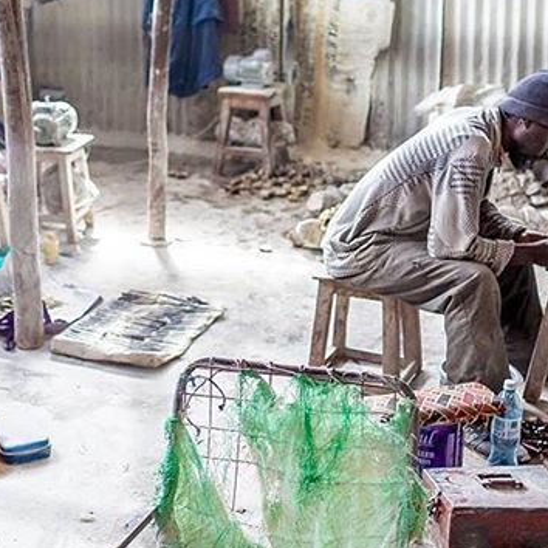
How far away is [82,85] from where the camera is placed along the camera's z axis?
1007 cm

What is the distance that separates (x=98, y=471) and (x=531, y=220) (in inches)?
151

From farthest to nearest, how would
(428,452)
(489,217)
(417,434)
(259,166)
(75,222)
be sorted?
(259,166) → (75,222) → (489,217) → (428,452) → (417,434)

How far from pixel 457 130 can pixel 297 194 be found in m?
3.74

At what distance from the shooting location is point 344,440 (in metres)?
2.97

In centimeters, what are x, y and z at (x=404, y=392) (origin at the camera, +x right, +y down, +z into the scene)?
(32, 29, 288)

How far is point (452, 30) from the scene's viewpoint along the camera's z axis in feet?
28.2

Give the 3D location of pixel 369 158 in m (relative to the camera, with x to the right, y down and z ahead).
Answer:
(0.73, -0.88, 8.98)

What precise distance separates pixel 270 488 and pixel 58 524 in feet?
4.37

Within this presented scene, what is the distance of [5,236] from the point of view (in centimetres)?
667

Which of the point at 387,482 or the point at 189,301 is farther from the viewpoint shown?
the point at 189,301

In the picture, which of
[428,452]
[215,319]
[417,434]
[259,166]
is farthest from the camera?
[259,166]

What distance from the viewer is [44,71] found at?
1017 cm

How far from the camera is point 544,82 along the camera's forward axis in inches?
178

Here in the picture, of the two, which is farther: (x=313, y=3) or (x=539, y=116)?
(x=313, y=3)

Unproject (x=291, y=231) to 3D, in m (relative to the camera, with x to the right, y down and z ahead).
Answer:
(0.11, -0.27, 7.44)

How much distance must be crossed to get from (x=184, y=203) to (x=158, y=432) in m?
3.70

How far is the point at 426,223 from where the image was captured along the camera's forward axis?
16.2 feet

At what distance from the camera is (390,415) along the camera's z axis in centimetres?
297

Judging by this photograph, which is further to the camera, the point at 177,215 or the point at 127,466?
the point at 177,215

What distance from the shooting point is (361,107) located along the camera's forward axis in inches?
353

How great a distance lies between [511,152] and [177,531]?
2414mm

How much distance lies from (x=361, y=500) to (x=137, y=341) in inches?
111
